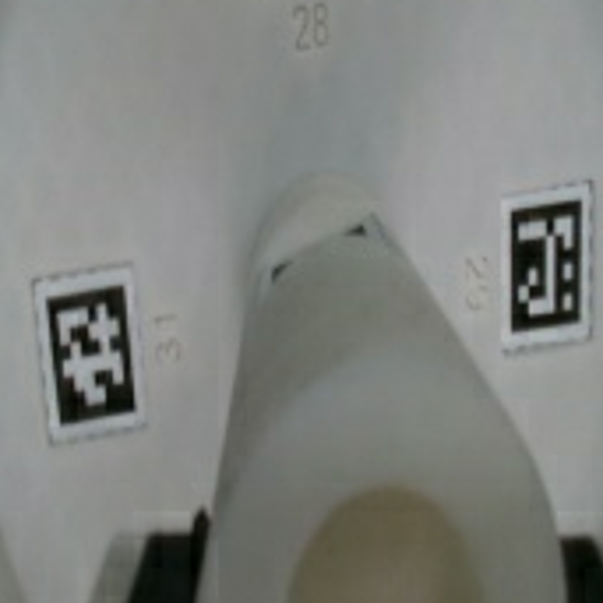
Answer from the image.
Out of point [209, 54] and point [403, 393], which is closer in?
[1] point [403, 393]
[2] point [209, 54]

1

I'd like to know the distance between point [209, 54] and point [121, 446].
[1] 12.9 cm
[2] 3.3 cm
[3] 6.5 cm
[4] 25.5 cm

3

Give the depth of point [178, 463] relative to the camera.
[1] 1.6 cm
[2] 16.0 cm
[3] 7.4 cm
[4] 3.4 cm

2

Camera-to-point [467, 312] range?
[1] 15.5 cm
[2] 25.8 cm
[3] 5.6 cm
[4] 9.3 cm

1

